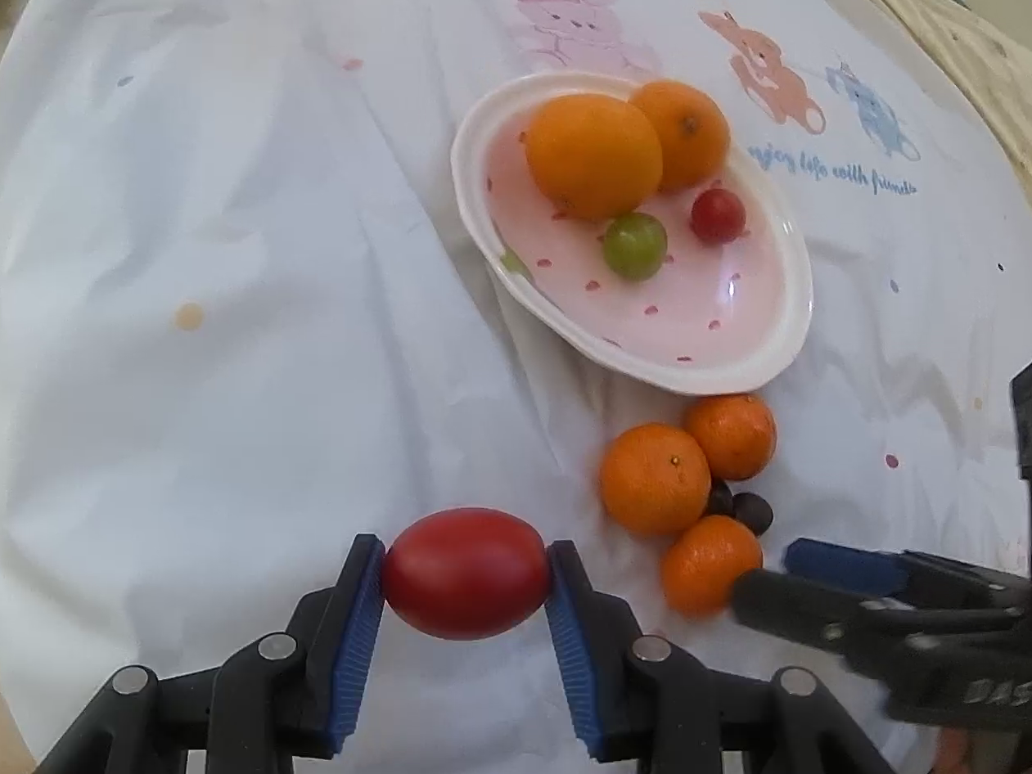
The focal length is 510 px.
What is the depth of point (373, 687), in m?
0.15
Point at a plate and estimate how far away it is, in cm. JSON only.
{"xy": [720, 319], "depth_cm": 22.7}
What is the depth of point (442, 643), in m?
0.17
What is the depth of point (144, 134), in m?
0.18
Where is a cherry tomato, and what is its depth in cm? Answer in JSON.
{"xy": [461, 573], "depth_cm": 10.4}
